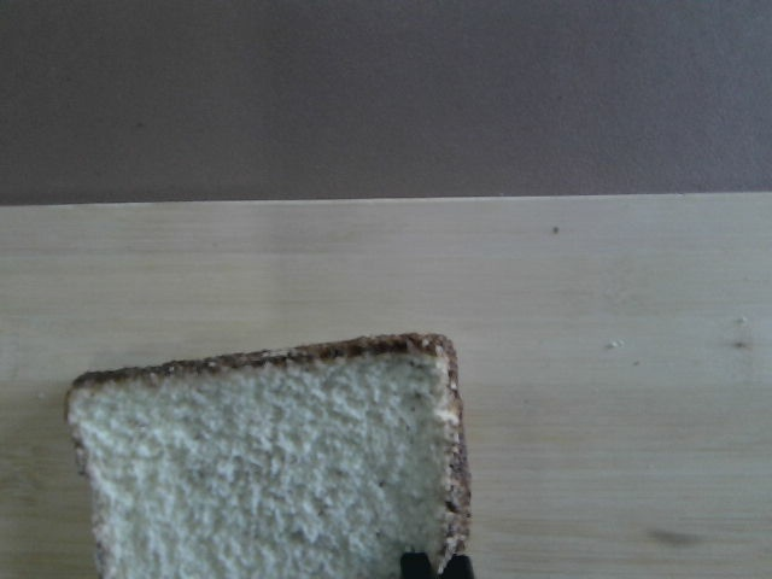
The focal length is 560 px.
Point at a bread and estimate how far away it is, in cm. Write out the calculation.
Position in the image: (306, 461)
Endpoints: (92, 494), (464, 446)
Span in the image = √((464 − 92)² + (494 − 446)²) = 375 px
True span ≈ 10.3 cm
Depth = focal length × true span / span in the image = 560 × 10.3 / 375 = 15.4 cm
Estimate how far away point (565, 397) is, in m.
0.166
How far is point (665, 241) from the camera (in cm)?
16.7
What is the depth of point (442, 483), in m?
0.144
